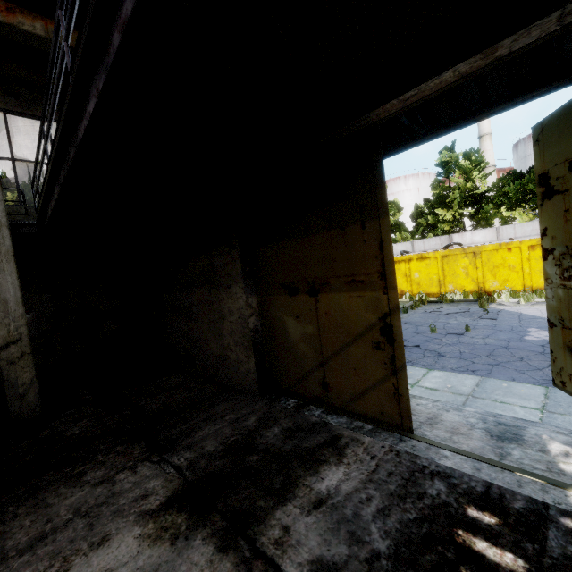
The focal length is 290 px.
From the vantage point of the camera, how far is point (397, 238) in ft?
95.8

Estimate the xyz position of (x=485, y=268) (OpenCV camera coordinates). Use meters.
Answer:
(10.07, -0.88, 14.42)

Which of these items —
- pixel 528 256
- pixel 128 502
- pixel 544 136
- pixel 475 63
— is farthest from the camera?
pixel 528 256

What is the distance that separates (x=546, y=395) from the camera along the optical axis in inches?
192

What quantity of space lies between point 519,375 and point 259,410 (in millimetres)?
5196

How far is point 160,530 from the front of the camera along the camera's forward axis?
107 inches

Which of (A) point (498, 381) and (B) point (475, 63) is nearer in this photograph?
(B) point (475, 63)

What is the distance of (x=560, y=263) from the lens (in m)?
3.90

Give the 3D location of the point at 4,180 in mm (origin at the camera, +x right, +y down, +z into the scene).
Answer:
(-11840, -4461, 12047)

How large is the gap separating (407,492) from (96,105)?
445 cm

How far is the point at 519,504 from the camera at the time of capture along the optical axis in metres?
2.50

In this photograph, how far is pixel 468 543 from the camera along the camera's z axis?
223cm

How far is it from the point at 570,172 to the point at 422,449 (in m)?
3.86

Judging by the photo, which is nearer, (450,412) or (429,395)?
(450,412)

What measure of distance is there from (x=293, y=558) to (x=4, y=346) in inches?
246

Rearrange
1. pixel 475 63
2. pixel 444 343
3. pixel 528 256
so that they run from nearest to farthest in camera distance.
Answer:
pixel 475 63 < pixel 444 343 < pixel 528 256

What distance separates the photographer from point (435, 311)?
12.5 metres

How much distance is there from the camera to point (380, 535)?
2.38m

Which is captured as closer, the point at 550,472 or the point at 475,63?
the point at 475,63

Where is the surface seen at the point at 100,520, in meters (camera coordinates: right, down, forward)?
(-1.91, 2.41, 2.94)

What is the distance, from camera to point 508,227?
1933cm

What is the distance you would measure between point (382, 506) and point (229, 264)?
14.0 ft

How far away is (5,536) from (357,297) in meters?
4.62
